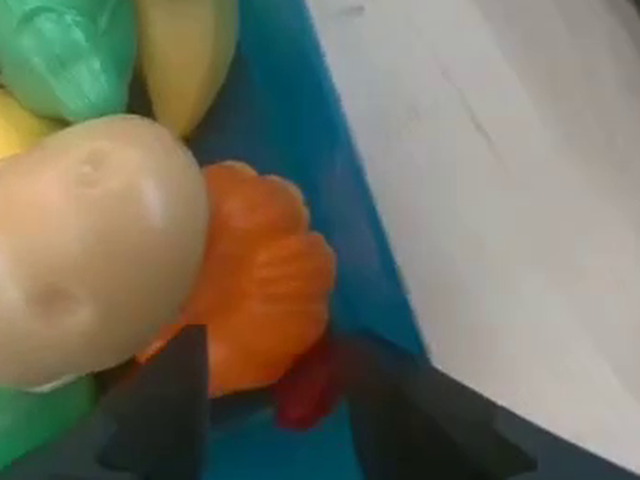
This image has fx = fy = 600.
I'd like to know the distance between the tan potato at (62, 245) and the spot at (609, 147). 14.1 centimeters
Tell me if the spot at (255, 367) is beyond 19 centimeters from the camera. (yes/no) no
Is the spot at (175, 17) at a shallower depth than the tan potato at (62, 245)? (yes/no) no
